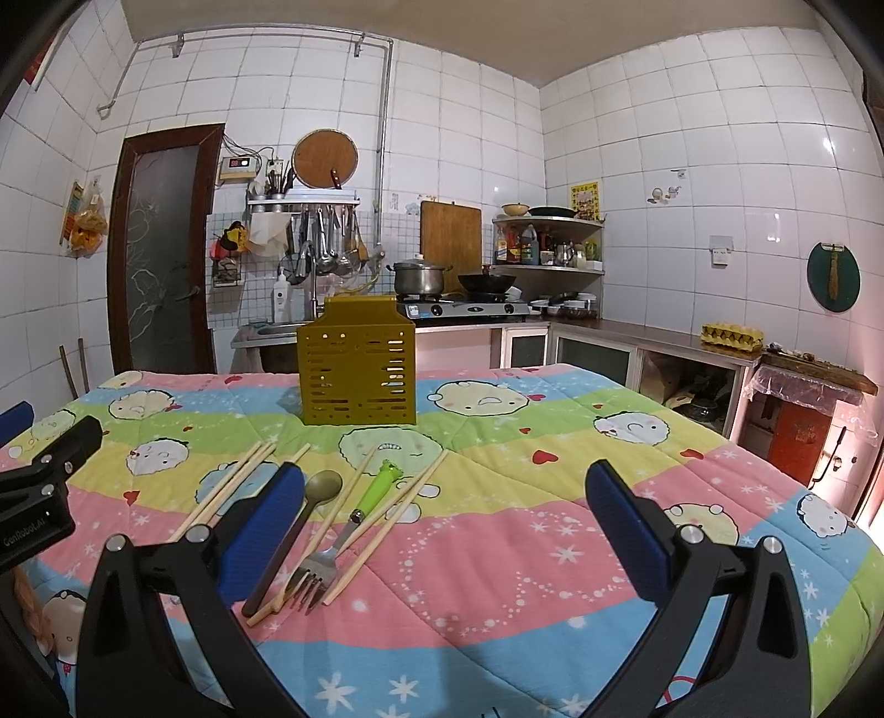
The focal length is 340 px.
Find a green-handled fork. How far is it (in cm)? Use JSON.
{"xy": [317, 571], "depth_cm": 18.1}
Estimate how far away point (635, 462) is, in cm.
29.9
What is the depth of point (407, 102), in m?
1.68
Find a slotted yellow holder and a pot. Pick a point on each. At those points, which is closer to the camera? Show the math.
Slotted yellow holder: at (357, 352), depth ~ 41.6 cm
Pot: at (419, 278), depth ~ 156.2 cm
Comparison: 41.6 < 156.2
Answer: slotted yellow holder
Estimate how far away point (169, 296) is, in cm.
131.8
